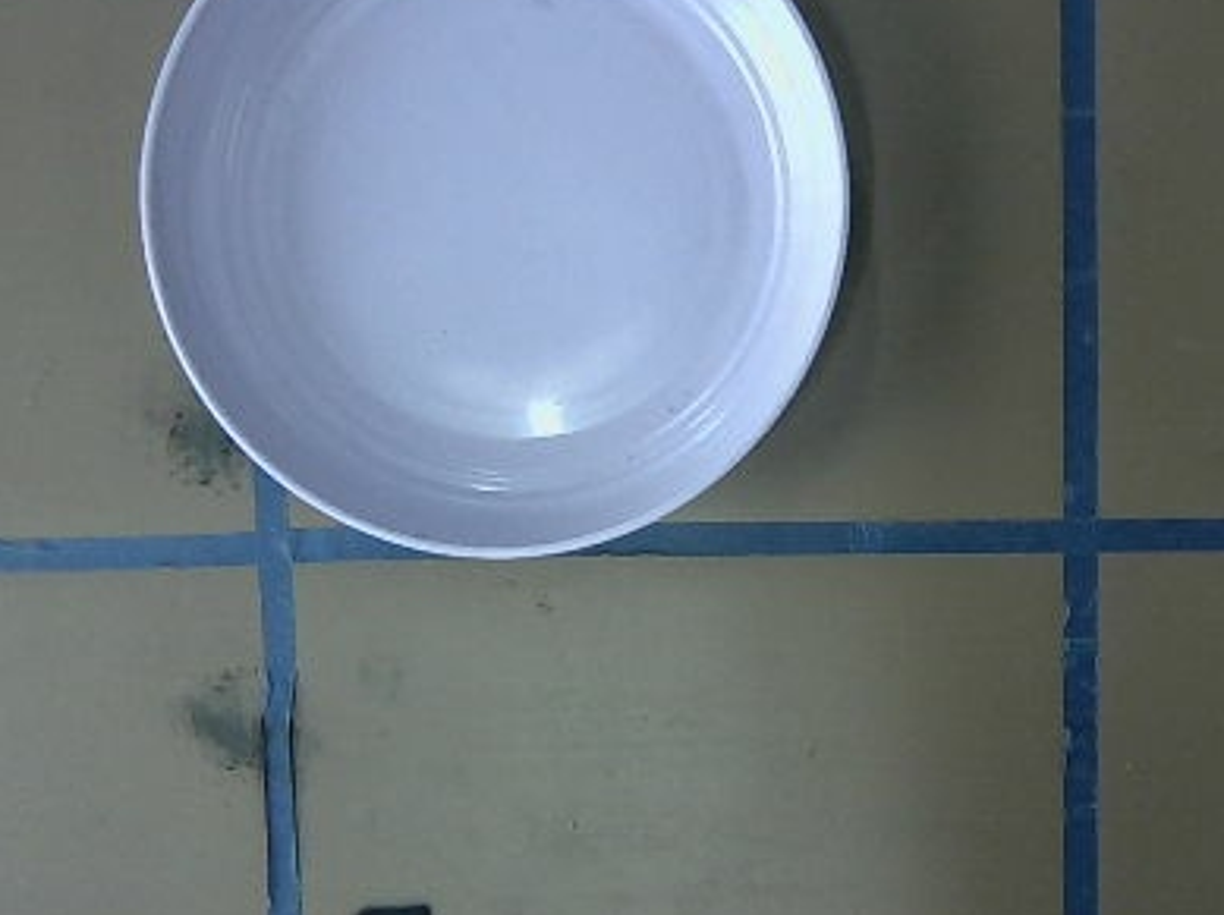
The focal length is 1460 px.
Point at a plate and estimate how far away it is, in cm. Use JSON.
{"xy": [492, 155], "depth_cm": 42.2}
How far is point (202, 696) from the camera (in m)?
0.441
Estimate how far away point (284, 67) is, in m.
0.416
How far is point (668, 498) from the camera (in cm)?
40.6
